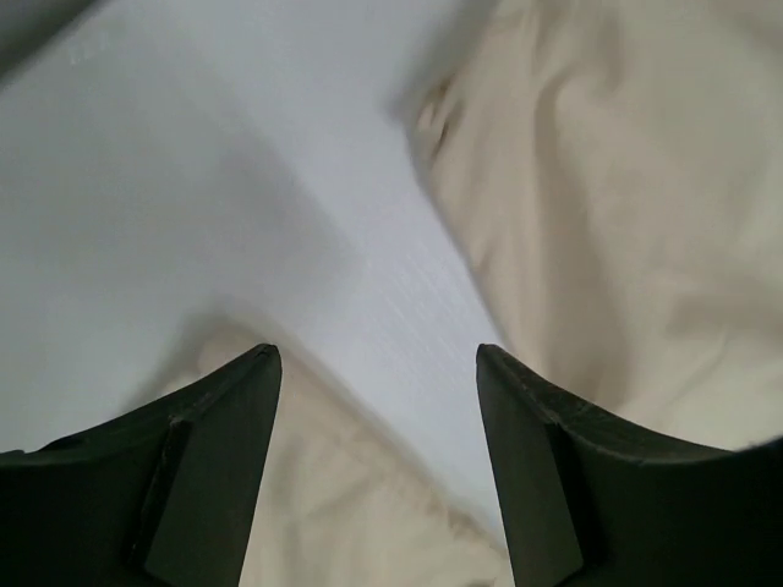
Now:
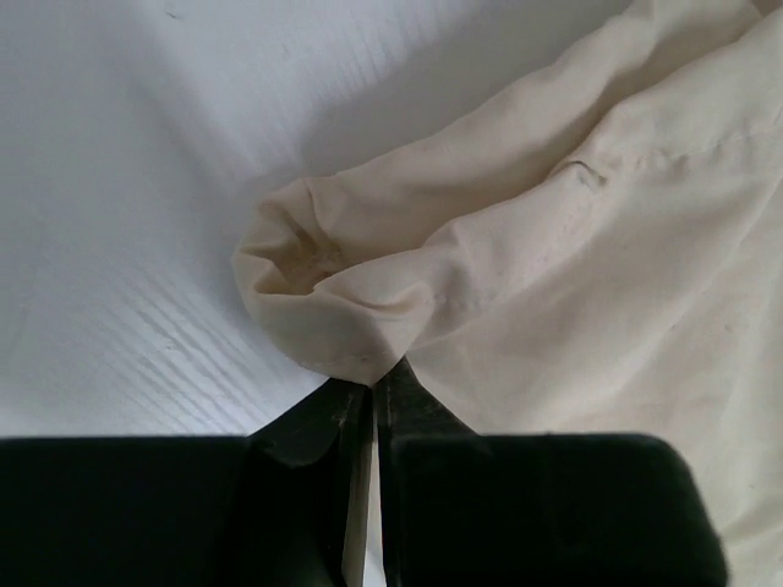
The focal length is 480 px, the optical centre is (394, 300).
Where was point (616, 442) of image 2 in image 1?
on the gripper
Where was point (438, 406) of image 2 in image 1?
on the gripper
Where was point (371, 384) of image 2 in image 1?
on the gripper
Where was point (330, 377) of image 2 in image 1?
on the gripper
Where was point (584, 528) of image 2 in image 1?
on the gripper
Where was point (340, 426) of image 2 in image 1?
on the gripper
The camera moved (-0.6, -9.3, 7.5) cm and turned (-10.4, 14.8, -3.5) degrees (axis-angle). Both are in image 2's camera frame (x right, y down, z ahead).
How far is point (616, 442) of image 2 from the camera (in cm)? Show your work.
Same point in image 1: it moves with the camera, so can't triangulate
Depth by eye ~ 3.4 cm
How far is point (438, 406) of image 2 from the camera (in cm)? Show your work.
Same point in image 1: it moves with the camera, so can't triangulate
Depth by eye ~ 9.3 cm
